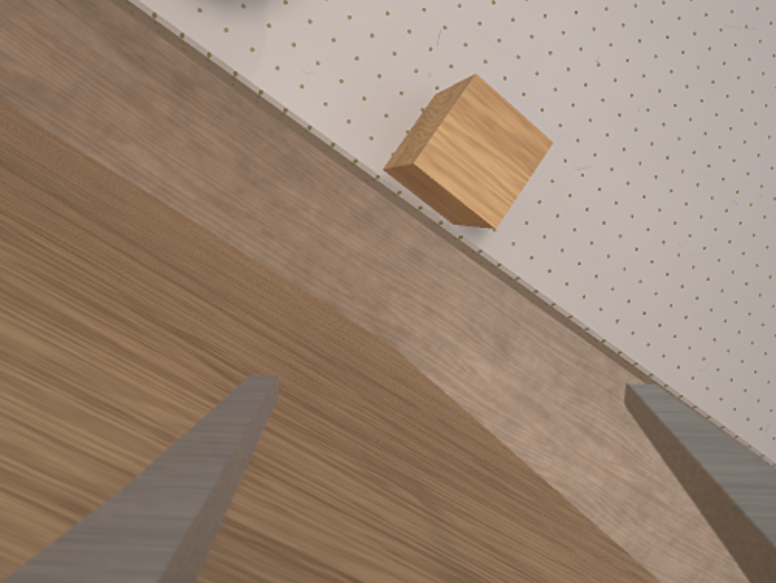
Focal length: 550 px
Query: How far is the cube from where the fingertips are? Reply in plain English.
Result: That's about 10.4cm.
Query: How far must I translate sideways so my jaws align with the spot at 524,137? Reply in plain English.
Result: Best guess: 3.4cm to the right.
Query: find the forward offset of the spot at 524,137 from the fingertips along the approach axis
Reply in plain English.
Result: Estimated 9.8cm.
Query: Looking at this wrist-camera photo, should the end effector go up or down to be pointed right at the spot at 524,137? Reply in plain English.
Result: Camera frame says up.
